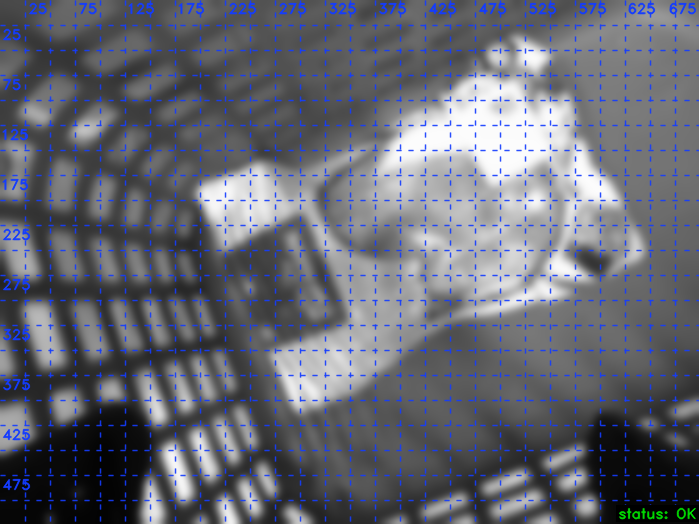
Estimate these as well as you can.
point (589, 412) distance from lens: 272 mm
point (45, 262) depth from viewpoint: 191 mm
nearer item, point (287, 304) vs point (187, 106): Point (187, 106)
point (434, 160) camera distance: 279 mm
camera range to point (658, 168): 279 mm
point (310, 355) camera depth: 289 mm
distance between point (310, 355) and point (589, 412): 168 mm
